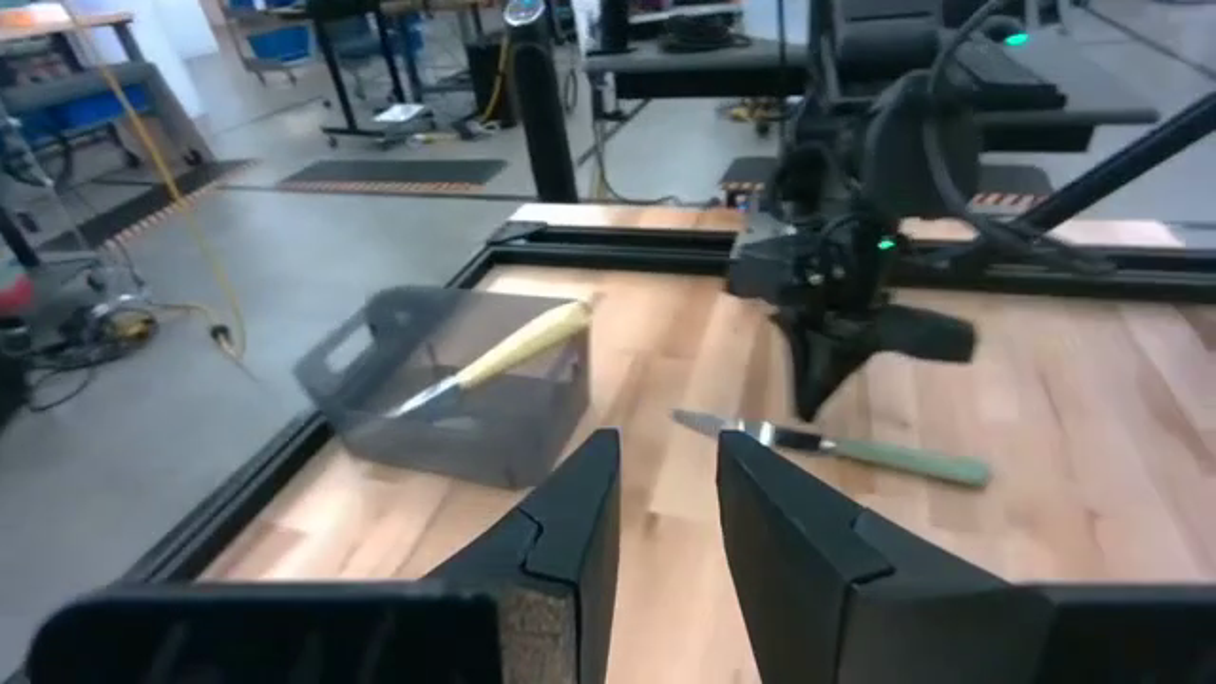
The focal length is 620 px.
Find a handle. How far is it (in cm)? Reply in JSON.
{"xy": [563, 322], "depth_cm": 44.8}
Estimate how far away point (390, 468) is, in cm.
46.6
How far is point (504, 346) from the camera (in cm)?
46.1
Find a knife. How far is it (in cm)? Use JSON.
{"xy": [964, 472], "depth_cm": 40.6}
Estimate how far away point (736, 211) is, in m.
0.766
